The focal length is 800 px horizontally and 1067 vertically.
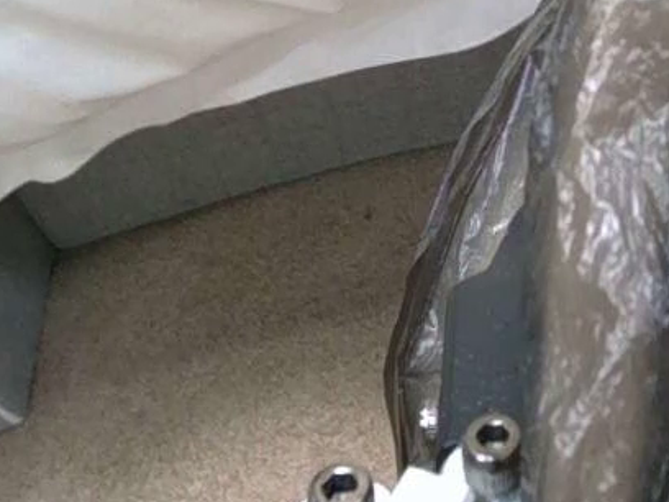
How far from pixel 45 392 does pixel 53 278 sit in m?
0.098

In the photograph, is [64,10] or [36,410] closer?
[64,10]

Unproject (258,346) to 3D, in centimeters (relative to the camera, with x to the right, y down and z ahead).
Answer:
(-5.7, 5.7, 66.7)

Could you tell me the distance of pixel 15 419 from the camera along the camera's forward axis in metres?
0.719

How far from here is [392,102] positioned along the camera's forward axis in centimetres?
68.2

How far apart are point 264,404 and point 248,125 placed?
0.183 meters

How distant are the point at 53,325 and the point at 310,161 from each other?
0.250m

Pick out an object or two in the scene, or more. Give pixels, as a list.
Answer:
- trash bin (625, 136)

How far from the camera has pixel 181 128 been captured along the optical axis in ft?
2.326

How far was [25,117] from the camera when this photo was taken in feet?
1.593

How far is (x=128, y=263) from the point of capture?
768 millimetres

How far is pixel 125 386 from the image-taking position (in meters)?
0.701

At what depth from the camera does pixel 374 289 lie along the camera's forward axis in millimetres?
651

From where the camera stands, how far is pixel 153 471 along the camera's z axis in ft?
2.131

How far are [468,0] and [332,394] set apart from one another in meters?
0.281

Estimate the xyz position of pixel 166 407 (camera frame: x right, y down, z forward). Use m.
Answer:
(-0.127, 0.091, 0.674)
